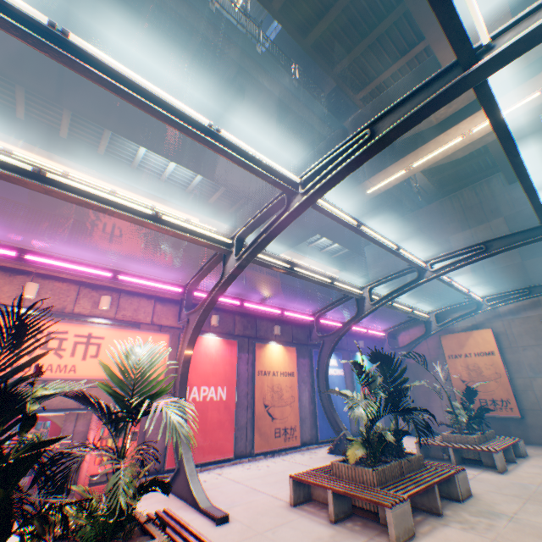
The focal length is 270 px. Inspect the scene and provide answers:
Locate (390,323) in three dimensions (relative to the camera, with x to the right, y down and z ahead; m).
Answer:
(8.89, 3.93, 20.11)

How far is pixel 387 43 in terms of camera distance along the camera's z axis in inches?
441

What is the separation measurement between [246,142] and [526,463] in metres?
18.6

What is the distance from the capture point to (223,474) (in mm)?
8938

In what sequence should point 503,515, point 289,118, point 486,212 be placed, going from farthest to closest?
point 486,212 > point 289,118 > point 503,515

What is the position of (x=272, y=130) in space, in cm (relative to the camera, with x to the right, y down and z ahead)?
(7, -766, 1480)

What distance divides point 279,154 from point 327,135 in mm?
2964

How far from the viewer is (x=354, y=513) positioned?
6004mm

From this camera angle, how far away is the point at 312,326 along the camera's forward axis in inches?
565

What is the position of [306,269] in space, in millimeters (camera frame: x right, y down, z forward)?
(1387, -49, 10445)

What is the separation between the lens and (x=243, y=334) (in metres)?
12.4

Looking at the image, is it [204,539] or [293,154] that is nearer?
[204,539]

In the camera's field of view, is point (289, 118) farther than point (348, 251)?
No

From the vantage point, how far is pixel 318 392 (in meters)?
12.9

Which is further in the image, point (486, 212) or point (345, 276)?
point (345, 276)

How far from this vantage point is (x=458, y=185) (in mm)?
18609

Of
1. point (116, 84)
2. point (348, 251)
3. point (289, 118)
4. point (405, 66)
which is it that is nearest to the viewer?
point (116, 84)

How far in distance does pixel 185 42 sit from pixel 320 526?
1630 centimetres

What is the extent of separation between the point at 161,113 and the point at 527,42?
5279mm

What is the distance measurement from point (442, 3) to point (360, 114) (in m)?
11.5

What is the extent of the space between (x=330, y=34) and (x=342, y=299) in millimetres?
11261

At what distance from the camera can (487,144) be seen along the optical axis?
13812mm

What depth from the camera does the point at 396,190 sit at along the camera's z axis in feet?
66.6
